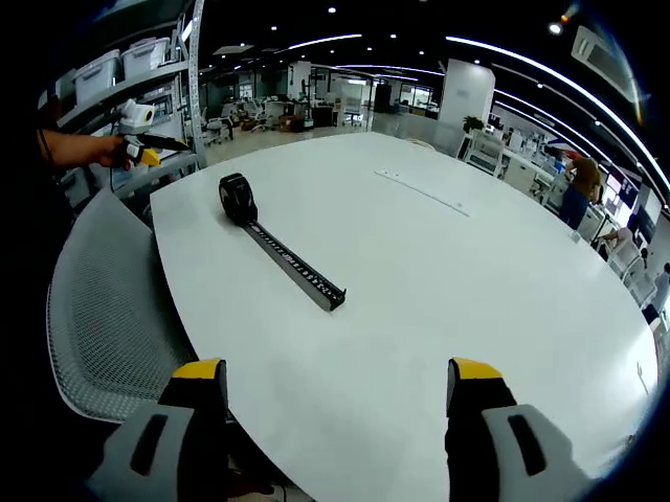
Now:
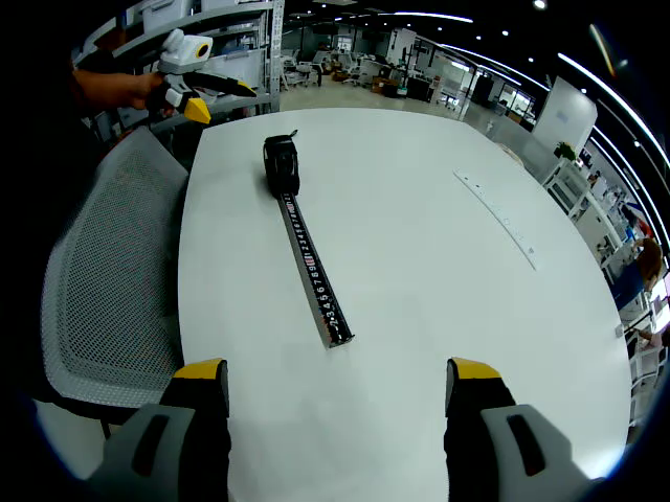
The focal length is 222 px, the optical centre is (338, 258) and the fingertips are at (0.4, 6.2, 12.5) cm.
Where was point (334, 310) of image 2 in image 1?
[321, 282]
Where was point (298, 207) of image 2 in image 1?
[263, 227]
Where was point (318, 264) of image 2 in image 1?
[295, 257]
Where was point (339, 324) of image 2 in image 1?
[330, 290]
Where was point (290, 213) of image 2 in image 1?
[258, 233]
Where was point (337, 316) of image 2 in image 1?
[326, 285]
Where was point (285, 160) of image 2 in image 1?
[243, 190]
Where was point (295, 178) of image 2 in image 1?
[253, 206]
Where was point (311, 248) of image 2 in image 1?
[285, 249]
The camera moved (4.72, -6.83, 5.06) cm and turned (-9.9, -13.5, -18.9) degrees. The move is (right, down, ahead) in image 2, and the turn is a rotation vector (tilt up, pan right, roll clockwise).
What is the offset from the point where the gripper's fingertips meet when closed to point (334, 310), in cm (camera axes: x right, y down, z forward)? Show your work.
In image 1: (321, 282)
Lens distortion: small
Without the rotation = (321, 282) rotated by (9.9, 13.5, 18.9) degrees = (372, 246)
Shift in y = 246 - 310 = -64 px
Pixels from centre = 246 - 258 = -12 px
Depth = (focal length * move down - pixels from centre * move ahead) / shift = (222 * (-6.83) - (-12) * 5.06) / (-64) = (-1516.26 - (-60.72)) / (-64) = -1455.54 / (-64) = 22.7 cm
Right of the camera = (x - centre x) * depth / focal length = (334 - 338) * 22.7 / 222 = -0.4 cm
Down from the camera = (y - centre y) * depth / focal length = (310 - 258) * 22.7 / 222 = 5.3 cm
From the fingertips = (right, down, depth) - fingertips = (-0.4, 5.3, 22.7) - (0.4, 6.2, 12.5) = (-0.8, -0.9, 10.2) cm
Between the fingers? no
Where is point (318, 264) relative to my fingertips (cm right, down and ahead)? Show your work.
In image 1: (295, 257)
Lens distortion: small
Without the rotation = (295, 257) rotated by (9.9, 13.5, 18.9) degrees = (356, 214)
Shift in y = 214 - 264 = -50 px
Pixels from centre = 214 - 258 = -44 px
Depth = (focal length * move down - pixels from centre * move ahead) / shift = (222 * (-6.83) - (-44) * 5.06) / (-50) = (-1516.26 - (-222.64)) / (-50) = -1293.62 / (-50) = 25.9 cm
Right of the camera = (x - centre x) * depth / focal length = (318 - 338) * 25.9 / 222 = -2.3 cm
Down from the camera = (y - centre y) * depth / focal length = (264 - 258) * 25.9 / 222 = 0.7 cm
From the fingertips = (right, down, depth) - fingertips = (-2.3, 0.7, 25.9) - (0.4, 6.2, 12.5) = (-2.7, -5.5, 13.4) cm
Between the fingers? no
